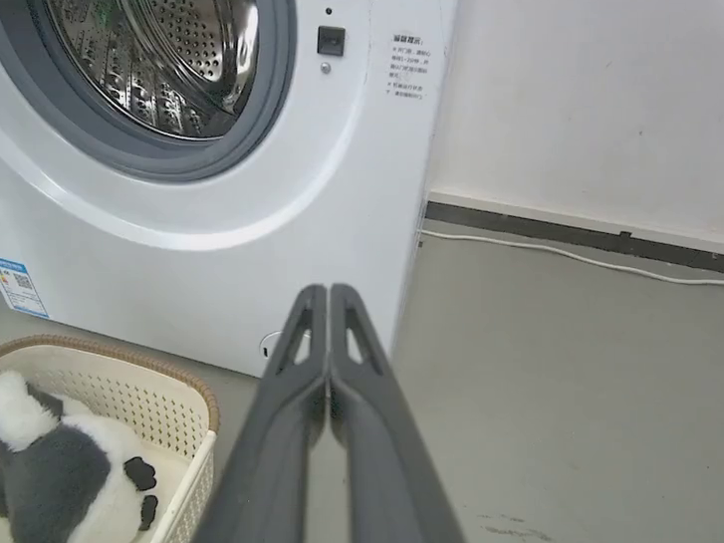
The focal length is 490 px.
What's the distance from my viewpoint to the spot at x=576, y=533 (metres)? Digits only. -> 0.591
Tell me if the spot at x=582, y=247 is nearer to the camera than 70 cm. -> No
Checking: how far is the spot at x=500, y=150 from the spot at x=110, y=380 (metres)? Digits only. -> 0.772
